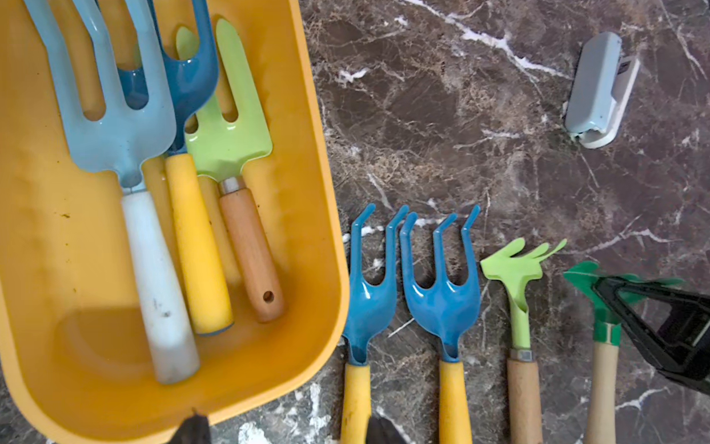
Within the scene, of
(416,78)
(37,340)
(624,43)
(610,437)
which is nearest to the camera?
(37,340)

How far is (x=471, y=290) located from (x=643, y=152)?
312 millimetres

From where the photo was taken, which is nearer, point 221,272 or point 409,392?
point 221,272

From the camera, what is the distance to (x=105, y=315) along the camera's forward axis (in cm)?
20.4

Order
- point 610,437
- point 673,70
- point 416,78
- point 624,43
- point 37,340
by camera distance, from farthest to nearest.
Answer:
point 673,70, point 624,43, point 610,437, point 416,78, point 37,340

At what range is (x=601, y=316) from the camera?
388mm

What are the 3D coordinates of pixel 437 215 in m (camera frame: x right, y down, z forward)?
(0.066, -0.005, 0.340)

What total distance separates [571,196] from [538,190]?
0.161ft

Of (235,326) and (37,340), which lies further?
(235,326)

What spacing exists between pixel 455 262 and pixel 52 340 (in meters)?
0.296

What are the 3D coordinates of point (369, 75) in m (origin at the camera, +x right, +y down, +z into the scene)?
(0.009, -0.109, 0.309)

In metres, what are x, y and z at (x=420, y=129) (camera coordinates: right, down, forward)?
(0.051, -0.072, 0.334)

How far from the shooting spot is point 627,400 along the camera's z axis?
1.521ft

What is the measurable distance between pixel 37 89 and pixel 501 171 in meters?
0.365

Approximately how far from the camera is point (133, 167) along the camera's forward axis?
20.0 centimetres

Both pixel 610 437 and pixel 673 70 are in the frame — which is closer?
pixel 610 437

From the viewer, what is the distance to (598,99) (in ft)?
1.360

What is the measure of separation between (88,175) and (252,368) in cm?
14.2

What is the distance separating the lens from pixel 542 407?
0.397m

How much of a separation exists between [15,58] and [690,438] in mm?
739

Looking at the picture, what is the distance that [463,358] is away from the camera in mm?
348

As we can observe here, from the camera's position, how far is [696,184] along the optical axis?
1.861 feet

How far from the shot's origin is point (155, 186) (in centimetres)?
22.0
